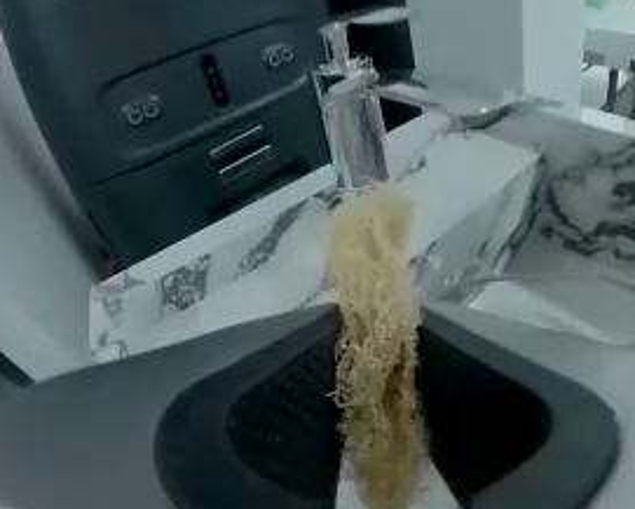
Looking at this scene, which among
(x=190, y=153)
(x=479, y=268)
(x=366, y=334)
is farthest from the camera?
(x=190, y=153)

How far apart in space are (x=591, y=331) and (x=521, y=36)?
0.373 metres

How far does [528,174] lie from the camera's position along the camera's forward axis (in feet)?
1.009

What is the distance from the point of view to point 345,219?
10.5 cm

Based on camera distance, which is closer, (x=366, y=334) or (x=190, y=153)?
(x=366, y=334)

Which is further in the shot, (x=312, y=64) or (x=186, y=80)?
(x=312, y=64)

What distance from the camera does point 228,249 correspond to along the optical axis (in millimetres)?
287

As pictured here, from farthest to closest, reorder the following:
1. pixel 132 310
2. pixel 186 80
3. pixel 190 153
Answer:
pixel 190 153 → pixel 186 80 → pixel 132 310

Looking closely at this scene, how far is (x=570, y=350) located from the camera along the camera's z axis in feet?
0.232

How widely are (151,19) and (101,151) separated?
20.8 centimetres

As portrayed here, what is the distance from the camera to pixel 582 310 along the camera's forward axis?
1.022 ft

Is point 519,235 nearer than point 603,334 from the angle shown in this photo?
No

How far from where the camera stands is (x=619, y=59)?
0.420m

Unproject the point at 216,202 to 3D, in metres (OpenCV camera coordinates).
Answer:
(-0.176, -0.084, 0.615)

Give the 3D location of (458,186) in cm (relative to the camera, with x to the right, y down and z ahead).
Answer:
(13.1, -5.9, 31.0)

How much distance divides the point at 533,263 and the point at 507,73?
0.275 metres

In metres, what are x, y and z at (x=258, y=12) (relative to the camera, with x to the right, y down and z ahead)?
(-0.107, -0.369, 0.469)

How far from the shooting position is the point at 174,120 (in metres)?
0.510

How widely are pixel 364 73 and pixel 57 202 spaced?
0.818 metres

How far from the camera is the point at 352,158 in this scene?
23.2 centimetres

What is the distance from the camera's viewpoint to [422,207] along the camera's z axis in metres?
0.305

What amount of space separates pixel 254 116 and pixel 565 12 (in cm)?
54.1

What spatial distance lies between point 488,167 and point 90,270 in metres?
0.861
